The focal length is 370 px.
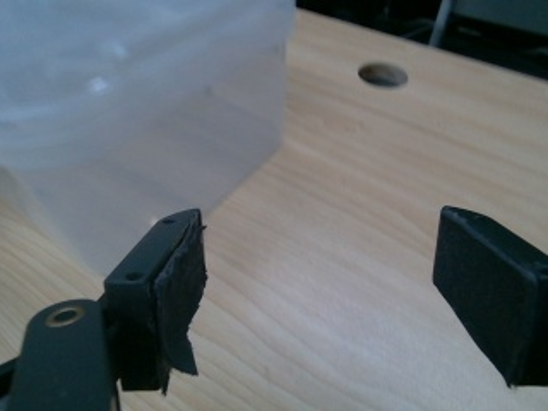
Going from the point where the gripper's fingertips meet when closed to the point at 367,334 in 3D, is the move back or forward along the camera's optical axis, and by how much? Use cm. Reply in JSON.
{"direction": "forward", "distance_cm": 8.4}

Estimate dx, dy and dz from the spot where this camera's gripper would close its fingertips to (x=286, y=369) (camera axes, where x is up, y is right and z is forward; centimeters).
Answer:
(-7.5, -0.7, 7.3)

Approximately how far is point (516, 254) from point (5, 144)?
16.6cm

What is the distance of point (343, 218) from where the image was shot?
246 millimetres

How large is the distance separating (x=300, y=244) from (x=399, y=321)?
7.3 centimetres

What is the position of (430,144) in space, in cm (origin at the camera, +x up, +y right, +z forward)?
(4.9, 12.7, 29.5)

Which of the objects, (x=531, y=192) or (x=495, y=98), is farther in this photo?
(x=495, y=98)

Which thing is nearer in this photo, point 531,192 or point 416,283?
point 416,283

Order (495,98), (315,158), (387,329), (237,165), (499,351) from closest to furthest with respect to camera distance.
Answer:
1. (499,351)
2. (387,329)
3. (237,165)
4. (315,158)
5. (495,98)

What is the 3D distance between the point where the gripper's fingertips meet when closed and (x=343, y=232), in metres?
0.131

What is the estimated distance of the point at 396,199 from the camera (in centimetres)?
25.7

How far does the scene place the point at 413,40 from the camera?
1.719m

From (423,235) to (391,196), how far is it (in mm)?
38

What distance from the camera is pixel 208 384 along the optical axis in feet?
0.590

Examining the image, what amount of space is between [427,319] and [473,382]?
0.119ft

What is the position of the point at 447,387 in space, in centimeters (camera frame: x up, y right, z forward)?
(-8.9, 8.5, 17.8)

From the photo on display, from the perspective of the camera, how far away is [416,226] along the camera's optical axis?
0.241 meters

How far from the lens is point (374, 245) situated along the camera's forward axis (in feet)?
0.760

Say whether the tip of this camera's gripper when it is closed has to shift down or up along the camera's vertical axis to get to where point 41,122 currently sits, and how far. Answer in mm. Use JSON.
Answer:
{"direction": "up", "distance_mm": 37}

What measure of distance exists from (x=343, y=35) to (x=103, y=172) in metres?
0.344

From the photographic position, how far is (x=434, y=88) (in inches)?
13.80

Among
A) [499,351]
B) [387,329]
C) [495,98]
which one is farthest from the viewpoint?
[495,98]

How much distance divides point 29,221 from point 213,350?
0.500 ft

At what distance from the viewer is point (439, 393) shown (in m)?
0.176

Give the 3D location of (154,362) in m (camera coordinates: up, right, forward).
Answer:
(-0.029, -0.022, 0.069)

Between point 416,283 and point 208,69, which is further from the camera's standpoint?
point 416,283

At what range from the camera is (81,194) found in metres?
0.176
